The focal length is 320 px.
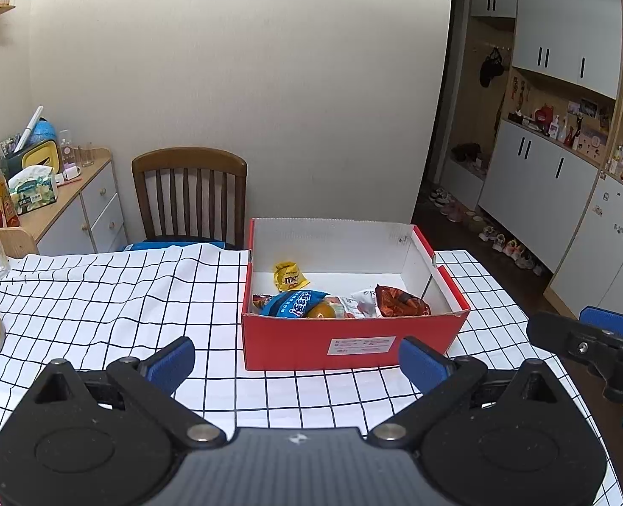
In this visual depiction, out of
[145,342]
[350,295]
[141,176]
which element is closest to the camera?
[145,342]

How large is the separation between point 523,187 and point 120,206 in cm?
250.4

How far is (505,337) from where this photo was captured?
46.5 centimetres

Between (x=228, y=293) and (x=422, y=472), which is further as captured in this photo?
(x=228, y=293)

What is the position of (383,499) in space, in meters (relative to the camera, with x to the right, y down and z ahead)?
(0.013, 0.041, 0.040)

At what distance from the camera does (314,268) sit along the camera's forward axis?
0.55 meters

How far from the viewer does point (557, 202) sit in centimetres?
163.3

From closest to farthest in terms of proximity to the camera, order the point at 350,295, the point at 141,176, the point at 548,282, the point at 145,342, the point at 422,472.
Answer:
1. the point at 422,472
2. the point at 145,342
3. the point at 350,295
4. the point at 141,176
5. the point at 548,282

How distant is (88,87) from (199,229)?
725 mm

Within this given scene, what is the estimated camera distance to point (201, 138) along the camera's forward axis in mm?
1046

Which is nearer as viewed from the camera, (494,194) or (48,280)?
(48,280)

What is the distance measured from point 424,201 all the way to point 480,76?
4.620 ft

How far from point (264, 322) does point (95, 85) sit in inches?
43.09

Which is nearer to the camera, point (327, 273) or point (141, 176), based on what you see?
point (327, 273)

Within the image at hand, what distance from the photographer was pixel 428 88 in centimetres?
109.7

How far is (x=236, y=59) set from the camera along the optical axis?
911 millimetres

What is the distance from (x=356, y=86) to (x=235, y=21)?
1.617 ft

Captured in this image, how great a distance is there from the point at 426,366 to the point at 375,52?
119.0 centimetres

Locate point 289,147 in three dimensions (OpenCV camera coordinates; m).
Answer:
(-0.082, -0.395, 1.142)

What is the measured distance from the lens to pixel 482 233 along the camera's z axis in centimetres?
232.0

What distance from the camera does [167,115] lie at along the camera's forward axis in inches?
37.91

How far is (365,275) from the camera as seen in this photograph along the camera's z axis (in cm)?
56.8

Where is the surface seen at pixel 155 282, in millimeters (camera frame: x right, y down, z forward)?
(-256, 48, 477)
